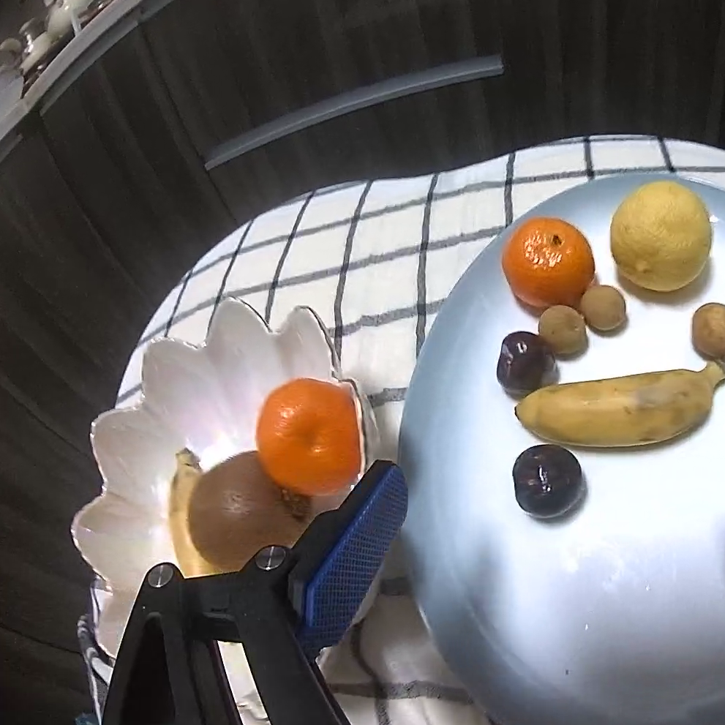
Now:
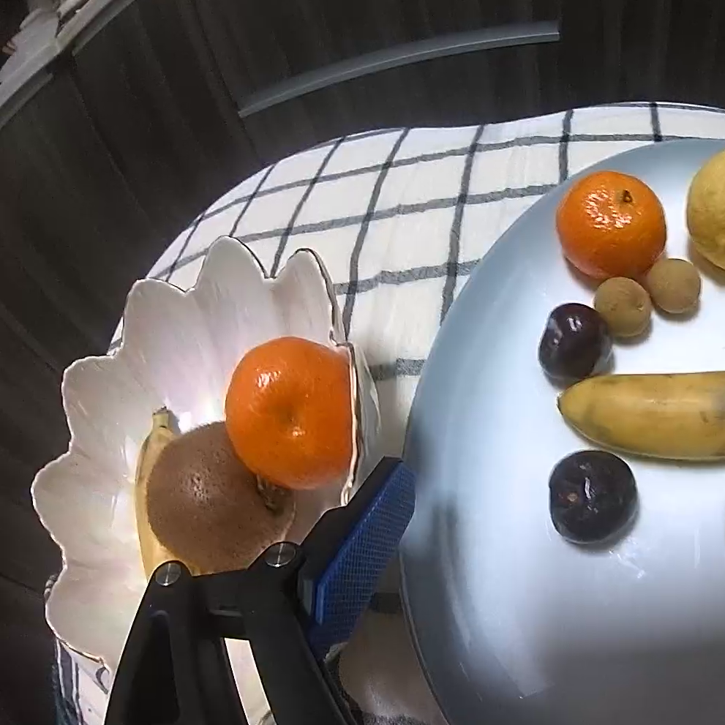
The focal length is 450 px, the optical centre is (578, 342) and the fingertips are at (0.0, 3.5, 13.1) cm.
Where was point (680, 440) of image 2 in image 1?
[612, 431]
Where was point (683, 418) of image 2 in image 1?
[612, 414]
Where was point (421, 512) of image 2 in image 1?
[414, 507]
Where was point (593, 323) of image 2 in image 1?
[537, 346]
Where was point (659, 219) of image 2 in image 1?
[586, 254]
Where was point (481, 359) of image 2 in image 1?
[451, 382]
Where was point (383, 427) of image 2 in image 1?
[380, 443]
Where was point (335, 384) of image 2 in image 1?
[344, 411]
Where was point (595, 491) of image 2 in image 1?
[548, 474]
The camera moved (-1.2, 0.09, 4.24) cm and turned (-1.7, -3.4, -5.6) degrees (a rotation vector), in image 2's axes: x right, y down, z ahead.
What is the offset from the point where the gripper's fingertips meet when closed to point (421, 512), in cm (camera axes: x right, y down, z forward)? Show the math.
In image 1: (414, 507)
Lens distortion: noticeable, but triangulation still works here
Without the rotation = (414, 507) rotated by (1.7, 3.4, 5.6) degrees = (431, 474)
Parallax in y = 474 - 512 = -38 px
Pixels from centre = 474 - 342 = 132 px
Depth = (focal length · move down - pixels from centre · move ahead) / parallax = (450 · 0.09 - 132 · 4.24) / (-38) = (40.5 - 559.68) / (-38) = -519.18 / (-38) = 13.7 cm
Right of the camera ≈ -5.3 cm
Down from the camera ≈ 5.7 cm
Offset = (right, down, depth) - fingertips = (-5.3, 5.7, 13.7) - (0.0, 3.5, 13.1) = (-5.3, 2.2, 0.6) cm
Would closing now pinch that exact spot? no
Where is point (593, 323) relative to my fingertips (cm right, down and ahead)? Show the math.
In image 1: (537, 346)
Lens distortion: small
Without the rotation = (537, 346) rotated by (1.7, 3.4, 5.6) degrees = (564, 330)
Parallax in x = 564 - 593 = -29 px
Pixels from centre = 564 - 578 = -14 px
Depth = (focal length · move right - pixels from centre · move ahead) / parallax = (450 · (-1.2) - (-14) · 4.24) / (-29) = (-540 - (-59.36)) / (-29) = -480.64 / (-29) = 16.6 cm
Right of the camera = (x - centre x) · depth / focal length = (593 - 578) · 16.6 / 450 = 0.6 cm
Down from the camera = (y - centre y) · depth / focal length = (323 - 342) · 16.6 / 450 = -0.7 cm
Offset = (right, down, depth) - fingertips = (0.6, -0.7, 16.6) - (0.0, 3.5, 13.1) = (0.6, -4.2, 3.5) cm
Would closing now pinch that exact spot? no
